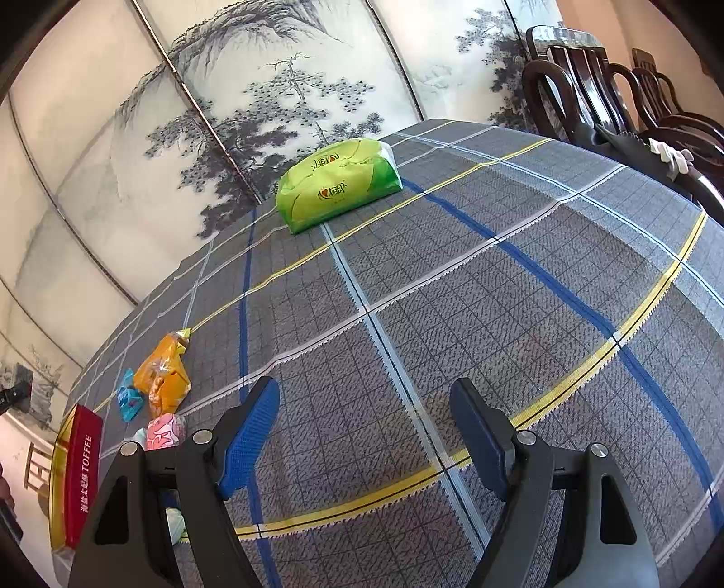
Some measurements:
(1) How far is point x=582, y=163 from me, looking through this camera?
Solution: 7.7 inches
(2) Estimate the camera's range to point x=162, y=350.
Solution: 7.6 inches
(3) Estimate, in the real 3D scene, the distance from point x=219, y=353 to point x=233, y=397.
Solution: 2.4 inches
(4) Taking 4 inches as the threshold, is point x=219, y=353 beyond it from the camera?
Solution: Yes
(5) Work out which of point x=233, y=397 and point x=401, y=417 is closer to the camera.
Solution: Point x=401, y=417
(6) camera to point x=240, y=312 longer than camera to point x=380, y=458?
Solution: Yes
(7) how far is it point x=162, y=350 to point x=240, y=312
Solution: 3.4 inches
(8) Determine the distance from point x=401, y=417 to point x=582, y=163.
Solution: 11.9 inches
